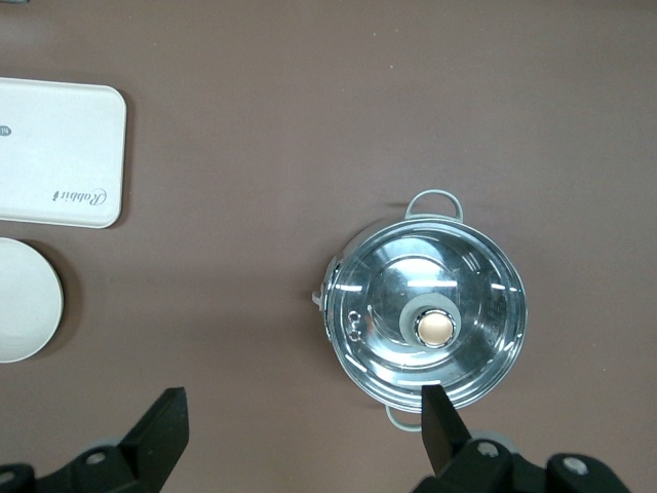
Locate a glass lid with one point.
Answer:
(426, 319)

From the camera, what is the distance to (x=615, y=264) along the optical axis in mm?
596

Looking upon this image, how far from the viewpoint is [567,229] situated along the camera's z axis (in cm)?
59.7

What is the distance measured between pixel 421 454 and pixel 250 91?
626 millimetres

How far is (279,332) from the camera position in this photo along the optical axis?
0.625 m

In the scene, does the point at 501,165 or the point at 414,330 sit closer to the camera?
the point at 414,330

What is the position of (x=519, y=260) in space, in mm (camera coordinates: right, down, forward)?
(288, 19, 603)

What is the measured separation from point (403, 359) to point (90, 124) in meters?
0.594

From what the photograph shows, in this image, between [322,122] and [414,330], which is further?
[322,122]

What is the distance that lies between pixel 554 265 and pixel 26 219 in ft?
2.732

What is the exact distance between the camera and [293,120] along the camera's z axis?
1.986ft

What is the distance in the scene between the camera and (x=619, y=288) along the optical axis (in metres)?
0.598

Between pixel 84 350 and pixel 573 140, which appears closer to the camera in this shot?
pixel 573 140

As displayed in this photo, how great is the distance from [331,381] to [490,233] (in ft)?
1.104

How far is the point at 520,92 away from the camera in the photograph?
588 mm

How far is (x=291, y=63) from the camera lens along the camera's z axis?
1.970 feet

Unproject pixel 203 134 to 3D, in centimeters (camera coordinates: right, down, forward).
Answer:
(-19.7, -17.7, 61.2)

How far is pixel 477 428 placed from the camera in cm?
62.0
